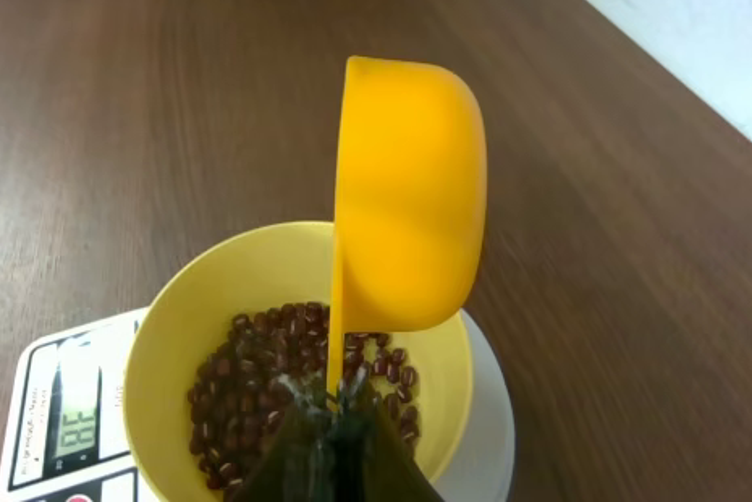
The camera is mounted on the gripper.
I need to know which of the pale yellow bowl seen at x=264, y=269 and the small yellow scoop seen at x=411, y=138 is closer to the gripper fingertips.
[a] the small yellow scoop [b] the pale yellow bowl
[a] the small yellow scoop
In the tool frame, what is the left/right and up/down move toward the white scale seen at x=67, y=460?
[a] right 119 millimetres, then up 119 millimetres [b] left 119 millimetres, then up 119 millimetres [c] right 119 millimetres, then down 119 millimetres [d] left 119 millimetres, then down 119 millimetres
[d] left 119 millimetres, then down 119 millimetres
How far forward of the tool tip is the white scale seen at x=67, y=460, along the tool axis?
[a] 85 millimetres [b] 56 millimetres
[a] 85 millimetres
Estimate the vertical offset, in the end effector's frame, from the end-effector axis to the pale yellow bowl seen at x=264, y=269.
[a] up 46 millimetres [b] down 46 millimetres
[b] down 46 millimetres
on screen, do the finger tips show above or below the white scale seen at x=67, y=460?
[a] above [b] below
[a] above
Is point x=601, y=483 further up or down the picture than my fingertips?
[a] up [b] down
[b] down
